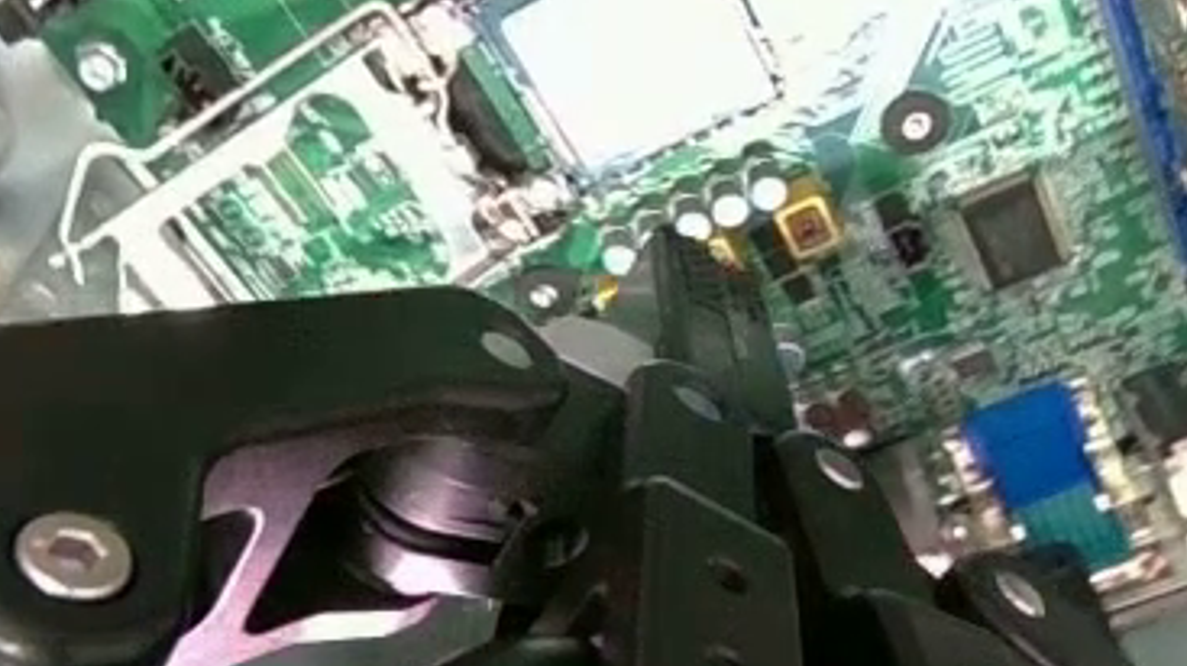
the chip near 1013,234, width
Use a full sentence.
The real-world width of the chip near 1013,234 is close to 1.5 cm.
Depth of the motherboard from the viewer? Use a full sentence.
The camera is separated from the motherboard by 21.2 cm.
